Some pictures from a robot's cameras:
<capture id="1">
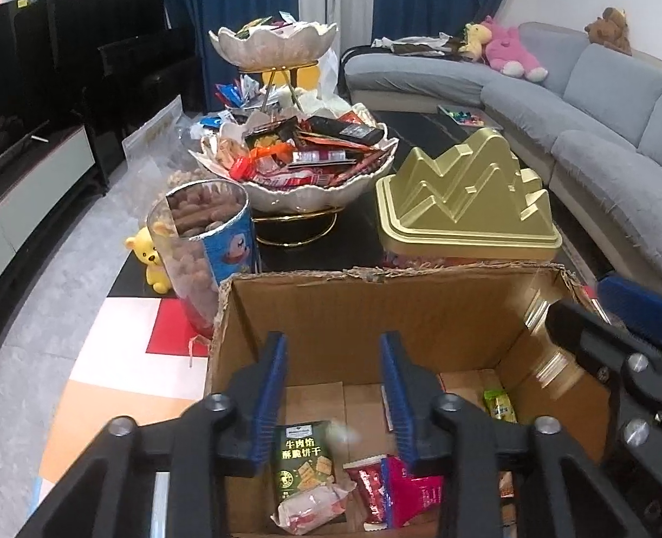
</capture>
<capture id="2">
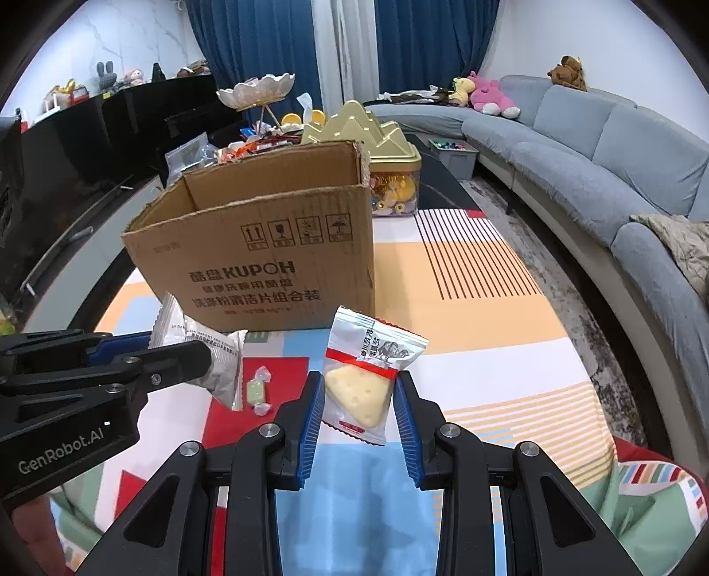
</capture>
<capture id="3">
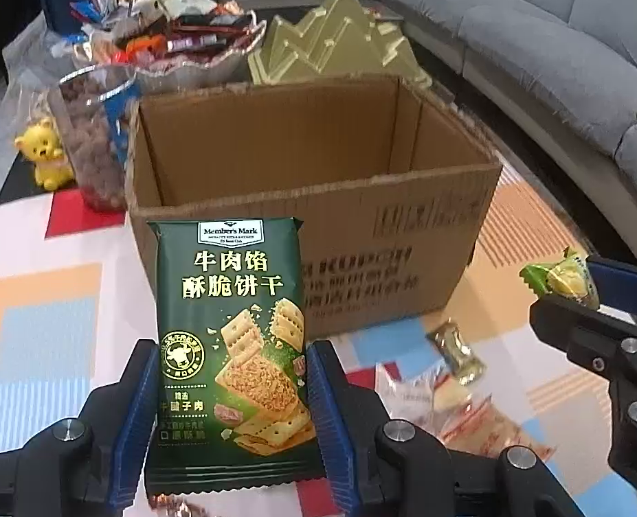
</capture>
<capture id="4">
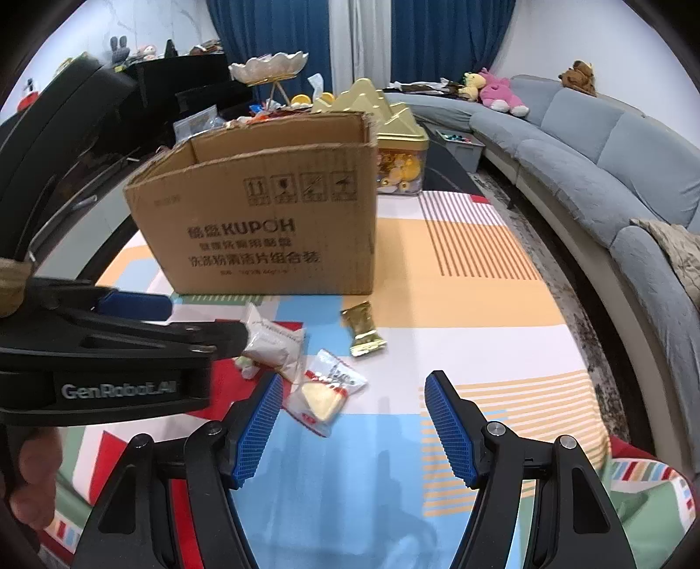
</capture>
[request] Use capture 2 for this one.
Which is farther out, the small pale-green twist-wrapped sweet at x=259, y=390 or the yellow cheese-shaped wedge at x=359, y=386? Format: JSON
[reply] {"value": "small pale-green twist-wrapped sweet"}
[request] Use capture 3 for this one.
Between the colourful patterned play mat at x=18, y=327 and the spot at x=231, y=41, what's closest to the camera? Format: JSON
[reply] {"value": "colourful patterned play mat at x=18, y=327"}
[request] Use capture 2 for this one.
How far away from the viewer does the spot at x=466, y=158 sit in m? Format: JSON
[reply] {"value_m": 1.412}
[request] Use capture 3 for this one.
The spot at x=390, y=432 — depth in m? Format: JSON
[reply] {"value_m": 0.081}
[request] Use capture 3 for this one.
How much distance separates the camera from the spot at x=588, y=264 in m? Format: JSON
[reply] {"value_m": 0.147}
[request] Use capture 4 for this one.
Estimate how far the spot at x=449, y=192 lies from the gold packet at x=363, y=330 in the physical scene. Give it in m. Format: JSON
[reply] {"value_m": 0.325}
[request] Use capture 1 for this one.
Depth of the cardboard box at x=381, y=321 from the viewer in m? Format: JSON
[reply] {"value_m": 0.223}
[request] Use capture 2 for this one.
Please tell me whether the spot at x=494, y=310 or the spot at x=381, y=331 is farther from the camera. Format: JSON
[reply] {"value": "spot at x=494, y=310"}
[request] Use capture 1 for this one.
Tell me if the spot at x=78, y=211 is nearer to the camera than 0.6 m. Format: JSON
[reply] {"value": false}
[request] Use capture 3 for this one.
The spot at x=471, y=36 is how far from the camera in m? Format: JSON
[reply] {"value_m": 1.155}
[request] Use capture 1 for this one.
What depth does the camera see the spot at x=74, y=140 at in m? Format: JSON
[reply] {"value_m": 1.060}
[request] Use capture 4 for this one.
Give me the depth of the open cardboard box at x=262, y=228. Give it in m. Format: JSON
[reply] {"value_m": 0.203}
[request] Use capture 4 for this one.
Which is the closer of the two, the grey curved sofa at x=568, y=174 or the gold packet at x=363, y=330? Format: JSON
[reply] {"value": "gold packet"}
